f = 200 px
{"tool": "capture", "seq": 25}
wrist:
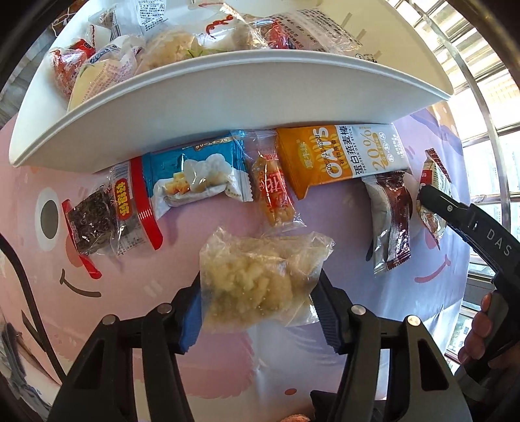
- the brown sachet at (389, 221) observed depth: 13.0 cm
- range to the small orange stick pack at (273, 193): 12.3 cm
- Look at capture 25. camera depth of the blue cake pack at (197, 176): 11.4 cm
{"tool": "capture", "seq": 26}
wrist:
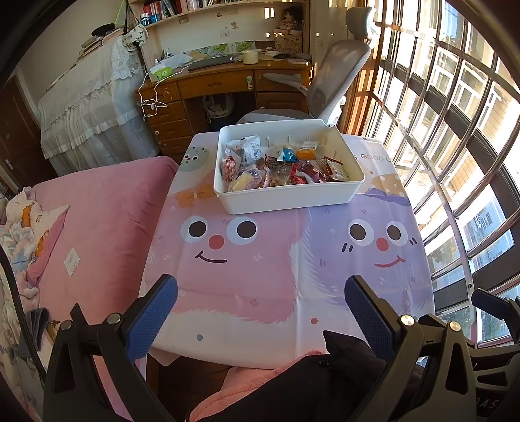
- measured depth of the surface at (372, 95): 70.2 cm
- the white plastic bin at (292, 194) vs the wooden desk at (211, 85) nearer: the white plastic bin
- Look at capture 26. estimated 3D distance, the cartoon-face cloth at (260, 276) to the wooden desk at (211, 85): 116.5 cm
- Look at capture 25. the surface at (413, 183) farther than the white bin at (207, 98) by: 7.8 cm
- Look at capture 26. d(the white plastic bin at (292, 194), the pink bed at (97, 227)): 75.0 cm
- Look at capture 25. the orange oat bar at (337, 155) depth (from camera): 12.8 cm
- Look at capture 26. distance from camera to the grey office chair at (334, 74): 59.9 cm
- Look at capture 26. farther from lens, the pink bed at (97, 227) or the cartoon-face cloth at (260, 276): the pink bed
